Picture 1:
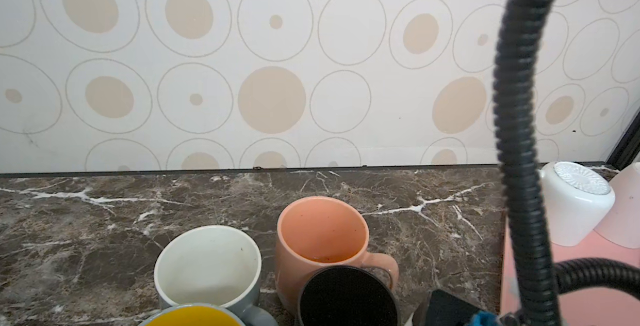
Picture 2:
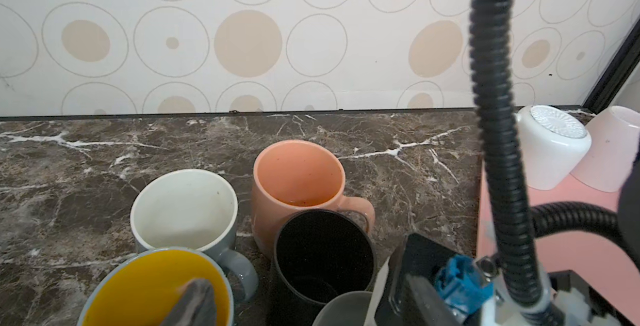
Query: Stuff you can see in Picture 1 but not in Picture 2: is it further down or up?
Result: up
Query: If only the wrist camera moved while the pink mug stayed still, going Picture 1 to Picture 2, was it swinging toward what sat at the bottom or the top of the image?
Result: the bottom
